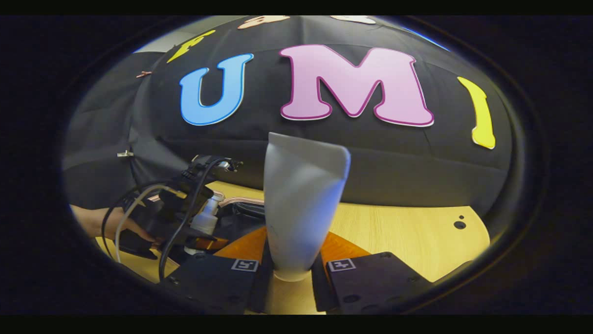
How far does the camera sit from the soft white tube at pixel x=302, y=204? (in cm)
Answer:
6.0
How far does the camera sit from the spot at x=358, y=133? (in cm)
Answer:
34.2
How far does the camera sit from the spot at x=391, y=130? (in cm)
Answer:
31.0
